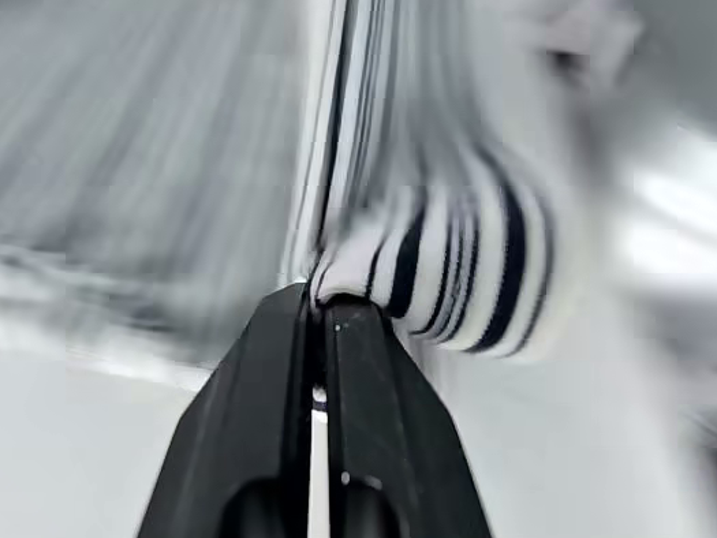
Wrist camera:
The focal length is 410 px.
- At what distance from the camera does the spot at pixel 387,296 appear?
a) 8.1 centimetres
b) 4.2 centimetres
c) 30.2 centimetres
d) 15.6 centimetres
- a
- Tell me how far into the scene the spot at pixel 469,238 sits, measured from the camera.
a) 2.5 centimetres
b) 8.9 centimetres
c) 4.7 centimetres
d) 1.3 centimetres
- b
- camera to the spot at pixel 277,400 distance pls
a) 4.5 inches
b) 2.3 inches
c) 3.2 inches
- b
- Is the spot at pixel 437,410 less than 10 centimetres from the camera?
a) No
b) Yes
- b
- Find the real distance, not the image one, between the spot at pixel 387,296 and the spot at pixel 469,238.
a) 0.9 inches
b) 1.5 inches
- a
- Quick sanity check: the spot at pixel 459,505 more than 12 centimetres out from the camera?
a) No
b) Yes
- a
